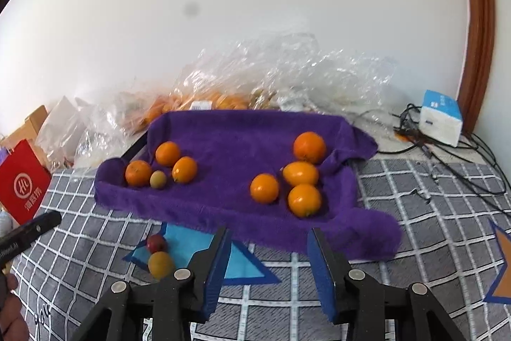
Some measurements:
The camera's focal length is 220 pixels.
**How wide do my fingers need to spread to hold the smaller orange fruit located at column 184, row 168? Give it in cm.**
I'd say 3.1 cm.

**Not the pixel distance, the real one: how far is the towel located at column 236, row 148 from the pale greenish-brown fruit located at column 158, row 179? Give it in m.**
Somewhere around 0.123 m.

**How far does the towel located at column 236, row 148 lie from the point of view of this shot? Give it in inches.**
12.6 in.

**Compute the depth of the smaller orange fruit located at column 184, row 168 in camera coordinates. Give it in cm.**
I'd say 26.2 cm.

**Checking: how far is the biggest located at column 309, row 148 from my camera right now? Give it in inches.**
10.3 in, roughly.

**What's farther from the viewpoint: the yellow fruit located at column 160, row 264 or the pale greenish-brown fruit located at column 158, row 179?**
The pale greenish-brown fruit is more distant.

